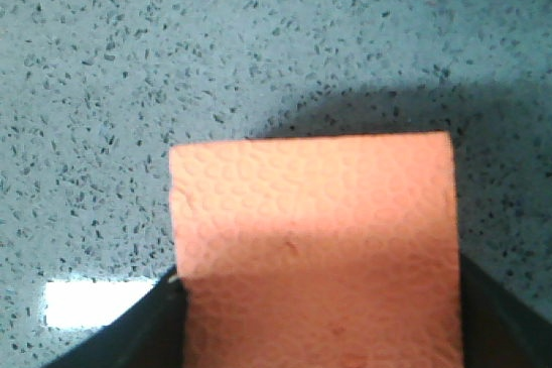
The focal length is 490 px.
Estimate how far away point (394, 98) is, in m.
0.17
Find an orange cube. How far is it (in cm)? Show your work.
Location: (314, 231)
Endpoints: (183, 282), (458, 271)
Apparent span = sqrt((458 - 183)**2 + (282 - 271)**2) = 275 px
Physical span ~ 5.5 cm
Depth = focal length * physical span / apparent span = 490 * 5.5 / 275 = 9.8 cm
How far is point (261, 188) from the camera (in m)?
0.10
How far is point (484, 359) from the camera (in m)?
0.07
